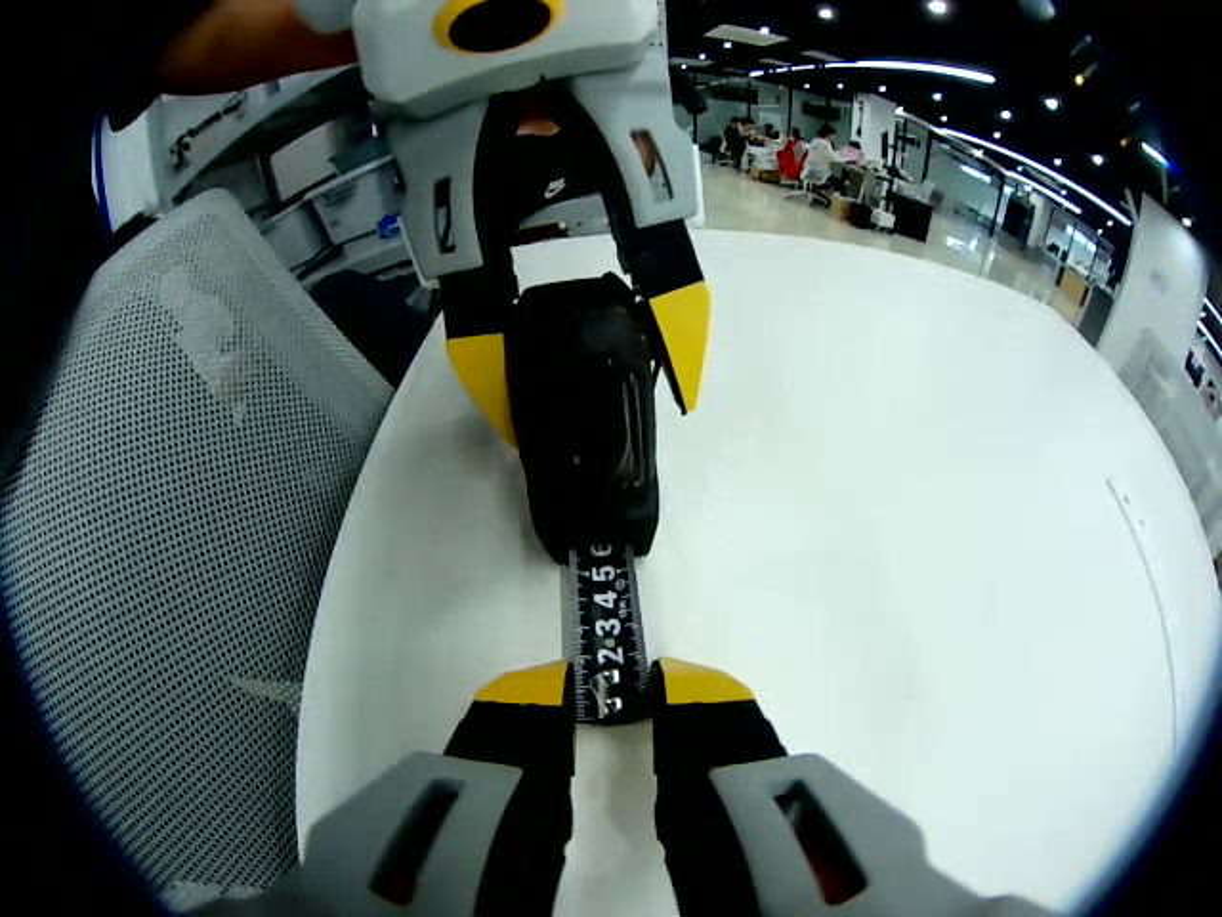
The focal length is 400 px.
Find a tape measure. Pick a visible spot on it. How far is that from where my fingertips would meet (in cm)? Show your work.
Where the fingertips would meet: at (629, 656), depth ≈ 12.5 cm
Tape measure: at (604, 600), depth ≈ 12.8 cm
Ahead = object depth − fingertip depth = 12.8 − 12.5 = 0.3 cm
Right of the fingertips ≈ -0.8 cm
Down from the fingertips ≈ -1.9 cm
Distance = √(ahead² + right² + down²) = √(0.3² + (-0.8)² + (-1.9)²) = 2.1 cm
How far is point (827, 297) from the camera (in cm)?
30.2
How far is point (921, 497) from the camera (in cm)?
16.1
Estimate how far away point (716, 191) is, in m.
3.387
